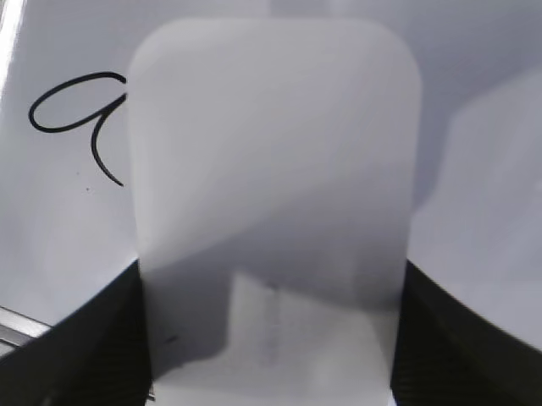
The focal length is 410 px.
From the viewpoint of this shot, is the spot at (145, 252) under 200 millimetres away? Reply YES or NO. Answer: YES.
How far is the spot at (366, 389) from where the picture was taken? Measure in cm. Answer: Looks like 10.3 centimetres.
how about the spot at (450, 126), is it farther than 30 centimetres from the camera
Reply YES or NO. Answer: NO.
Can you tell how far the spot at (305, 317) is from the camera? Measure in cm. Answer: Looks like 9.7 centimetres.
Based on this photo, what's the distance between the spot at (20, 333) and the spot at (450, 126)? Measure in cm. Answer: Just about 23.2 centimetres.
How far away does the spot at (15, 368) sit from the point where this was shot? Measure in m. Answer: Roughly 0.067 metres.
